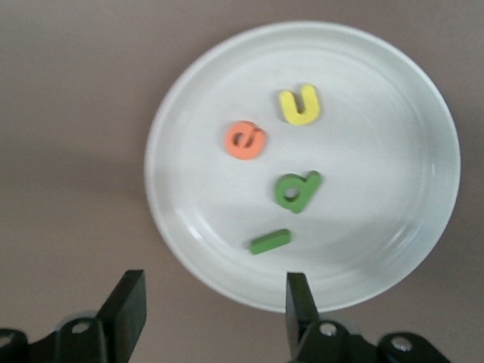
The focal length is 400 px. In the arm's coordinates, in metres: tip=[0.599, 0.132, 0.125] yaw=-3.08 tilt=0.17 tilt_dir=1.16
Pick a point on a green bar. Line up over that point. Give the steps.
Green bar: at (278, 238)
Spot straight below the gripper: (239, 186)
Error right in the image ≈ 0.028 m
Error up in the image ≈ -0.038 m
Image right, in the arm's axes = (cos(yaw), sin(yaw)) = (cos(-3.08), sin(-3.08)) = (-0.998, -0.062)
Image up, in the arm's axes = (-sin(yaw), cos(yaw)) = (0.062, -0.998)
Move = error right × image right + error up × image up = 0.028 × (-0.998, -0.062) + (-0.038) × (0.062, -0.998) = (-0.030, 0.036) m
New position = tip + move = (0.599, 0.132) + (-0.030, 0.036) = (0.569, 0.168) m
Length of the move = √((-0.030)² + 0.036²) = 0.047 m
Lined up before the move (within 0.02 m)? 0.047 ≥ 0.02, so no
